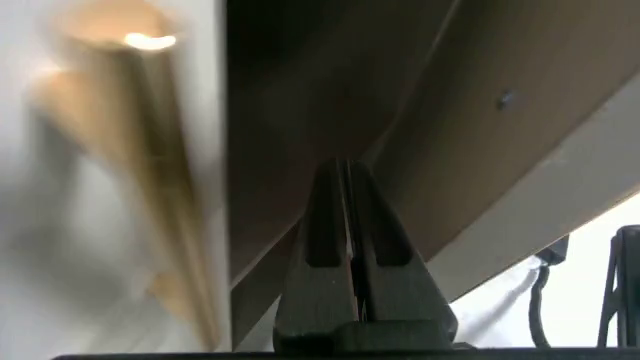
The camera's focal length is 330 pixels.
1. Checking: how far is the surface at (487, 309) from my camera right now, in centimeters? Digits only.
77.9
